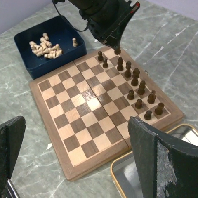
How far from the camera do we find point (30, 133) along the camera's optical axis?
1.443 feet

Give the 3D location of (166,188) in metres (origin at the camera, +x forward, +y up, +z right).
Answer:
(0.086, -0.042, 0.031)

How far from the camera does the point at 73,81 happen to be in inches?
18.95

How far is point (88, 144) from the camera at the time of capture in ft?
1.275

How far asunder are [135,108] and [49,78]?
24.8 cm

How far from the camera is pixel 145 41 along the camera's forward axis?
0.571 metres

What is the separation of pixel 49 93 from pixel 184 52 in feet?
1.311

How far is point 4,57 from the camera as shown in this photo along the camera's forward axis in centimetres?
59.3

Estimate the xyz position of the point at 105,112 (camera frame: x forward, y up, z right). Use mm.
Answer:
(425, -32, 15)

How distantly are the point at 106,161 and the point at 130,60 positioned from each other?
278 millimetres

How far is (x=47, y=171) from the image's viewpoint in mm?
389

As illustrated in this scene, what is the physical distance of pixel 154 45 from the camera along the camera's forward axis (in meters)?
0.558

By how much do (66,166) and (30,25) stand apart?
1.838ft

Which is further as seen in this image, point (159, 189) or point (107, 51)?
point (107, 51)

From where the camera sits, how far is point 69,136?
0.401 meters

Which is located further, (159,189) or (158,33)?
(158,33)

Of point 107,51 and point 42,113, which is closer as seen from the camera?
point 42,113
